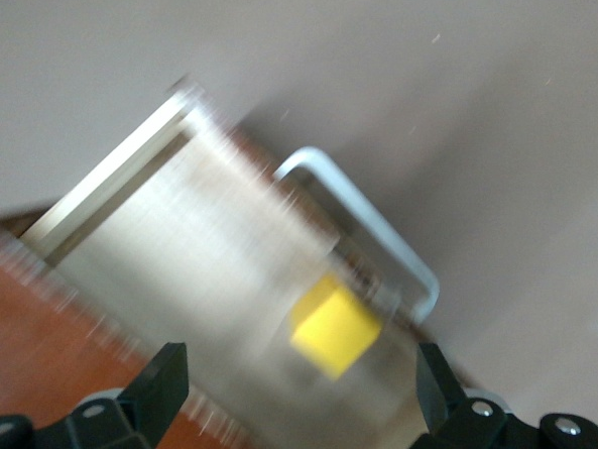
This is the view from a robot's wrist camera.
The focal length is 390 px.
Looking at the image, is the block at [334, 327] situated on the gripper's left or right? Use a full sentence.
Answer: Measured against the claw, the block at [334, 327] lies right.
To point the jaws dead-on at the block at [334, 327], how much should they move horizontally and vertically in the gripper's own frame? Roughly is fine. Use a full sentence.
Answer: To line the gripper up with the block at [334, 327] in its own frame, it should move 2 centimeters to the right and 3 centimeters down.
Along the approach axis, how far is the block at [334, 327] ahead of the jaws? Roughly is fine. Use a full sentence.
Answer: To be level with the block at [334, 327], the gripper must still advance 12 centimeters.
